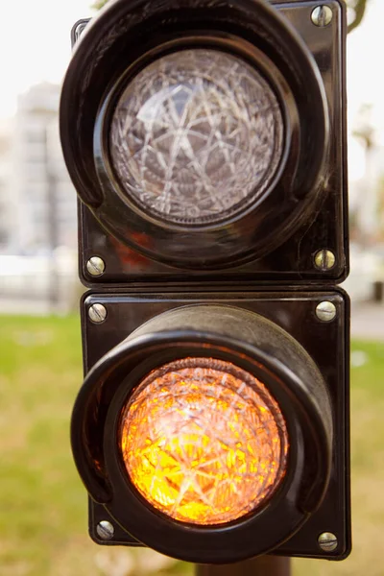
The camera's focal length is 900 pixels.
The span of the orange glass lens at column 204, row 441 from edge to edge is 4 in.
The textured glass lens at column 196, row 137 measures 4 in across.
Edge to edge, the lower lamp housing at column 216, row 423 spans 6 in.
Width-wise, the black metal frame at column 281, row 316 comes in at 7 in.
